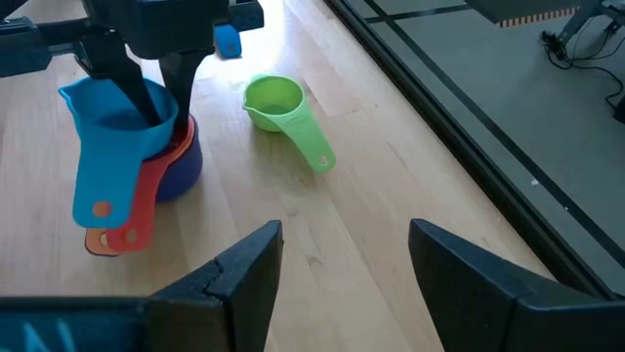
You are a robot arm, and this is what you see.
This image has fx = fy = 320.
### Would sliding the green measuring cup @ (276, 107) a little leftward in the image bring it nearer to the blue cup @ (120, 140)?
yes

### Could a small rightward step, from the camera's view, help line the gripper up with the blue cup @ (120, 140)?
no

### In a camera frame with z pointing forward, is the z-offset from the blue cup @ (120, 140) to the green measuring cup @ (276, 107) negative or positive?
positive

